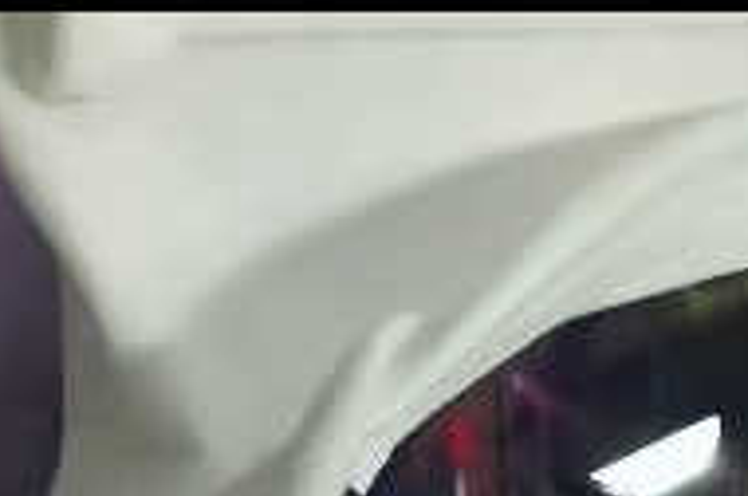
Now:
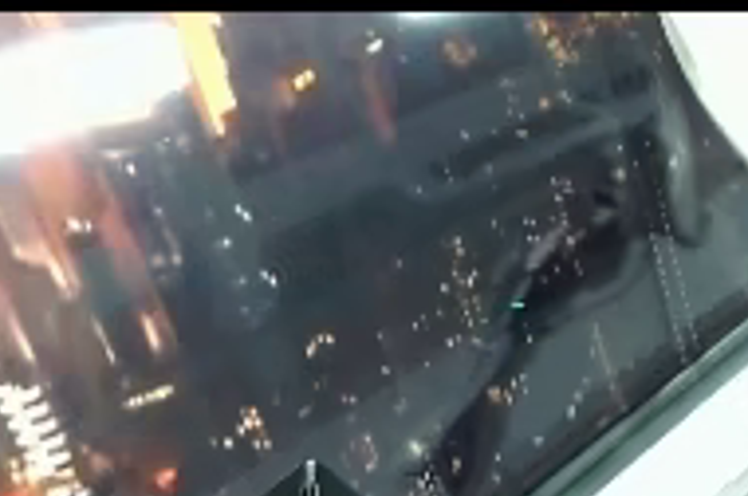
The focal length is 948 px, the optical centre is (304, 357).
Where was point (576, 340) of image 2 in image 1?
out of view
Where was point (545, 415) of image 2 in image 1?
out of view
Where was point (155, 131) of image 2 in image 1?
out of view
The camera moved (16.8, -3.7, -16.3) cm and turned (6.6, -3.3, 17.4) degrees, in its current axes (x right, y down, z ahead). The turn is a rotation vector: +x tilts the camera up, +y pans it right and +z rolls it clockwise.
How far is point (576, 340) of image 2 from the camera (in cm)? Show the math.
Same point in image 1: out of view, so can't triangulate
Depth ≈ 70.4 cm
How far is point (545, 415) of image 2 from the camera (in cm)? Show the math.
Same point in image 1: out of view, so can't triangulate
Depth ≈ 68.8 cm
